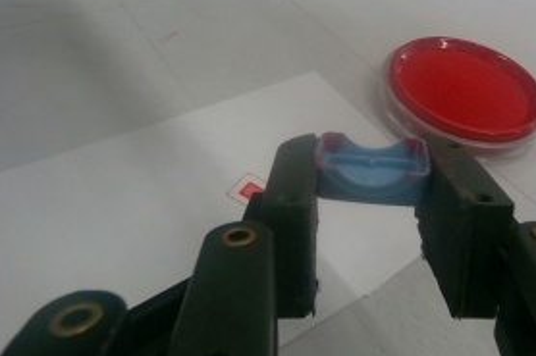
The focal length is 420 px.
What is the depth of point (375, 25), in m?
0.254
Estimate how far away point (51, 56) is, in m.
0.196
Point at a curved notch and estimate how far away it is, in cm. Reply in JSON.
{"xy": [373, 170], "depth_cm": 8.2}
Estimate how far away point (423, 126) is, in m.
0.179
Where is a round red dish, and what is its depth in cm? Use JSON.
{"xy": [461, 93], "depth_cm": 19.6}
